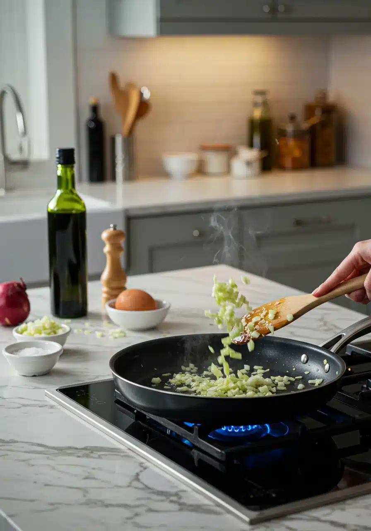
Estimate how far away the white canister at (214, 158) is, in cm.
363.3
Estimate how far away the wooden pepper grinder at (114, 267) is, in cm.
175.4
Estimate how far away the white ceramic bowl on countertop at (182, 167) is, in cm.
352.7
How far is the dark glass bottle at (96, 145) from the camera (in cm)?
340.6
